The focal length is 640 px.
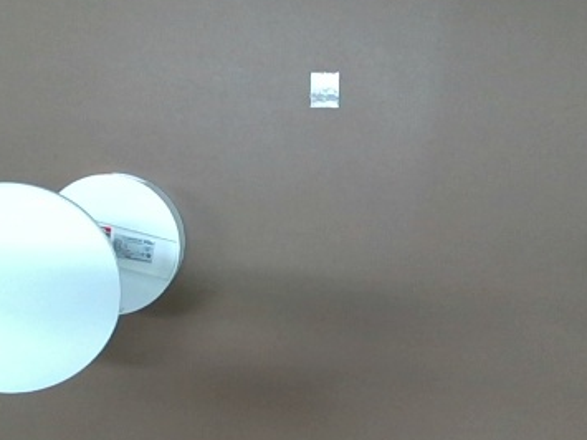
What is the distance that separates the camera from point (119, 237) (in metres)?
0.522

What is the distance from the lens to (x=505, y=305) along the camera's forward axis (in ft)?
1.891

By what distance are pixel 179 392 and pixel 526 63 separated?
0.414 meters

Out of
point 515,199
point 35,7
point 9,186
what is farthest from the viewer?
point 515,199

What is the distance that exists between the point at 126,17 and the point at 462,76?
0.939 feet

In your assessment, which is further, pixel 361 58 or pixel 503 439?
pixel 503 439

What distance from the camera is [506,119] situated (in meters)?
0.560

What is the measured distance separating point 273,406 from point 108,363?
154 millimetres

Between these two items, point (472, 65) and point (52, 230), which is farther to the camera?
point (472, 65)

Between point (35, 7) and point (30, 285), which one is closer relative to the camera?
point (30, 285)

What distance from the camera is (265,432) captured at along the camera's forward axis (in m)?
0.574

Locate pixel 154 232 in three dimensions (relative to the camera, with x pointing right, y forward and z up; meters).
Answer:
(-0.114, 0.520, -0.011)

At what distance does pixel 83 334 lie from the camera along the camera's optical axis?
0.344 m

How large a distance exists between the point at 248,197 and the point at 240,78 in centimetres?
10.1

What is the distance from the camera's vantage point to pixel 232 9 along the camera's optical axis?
538mm

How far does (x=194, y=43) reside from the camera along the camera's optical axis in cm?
53.9

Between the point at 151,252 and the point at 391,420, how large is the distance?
26.4 cm

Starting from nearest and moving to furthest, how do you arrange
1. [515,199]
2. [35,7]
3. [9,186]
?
[9,186], [35,7], [515,199]

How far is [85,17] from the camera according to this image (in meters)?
0.531

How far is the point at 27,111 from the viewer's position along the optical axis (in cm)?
53.6

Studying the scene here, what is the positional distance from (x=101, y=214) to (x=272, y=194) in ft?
0.473

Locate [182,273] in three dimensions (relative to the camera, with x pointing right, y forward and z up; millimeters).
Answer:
(-98, 557, -48)

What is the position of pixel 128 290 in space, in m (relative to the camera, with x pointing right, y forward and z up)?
(-0.138, 0.523, -0.059)
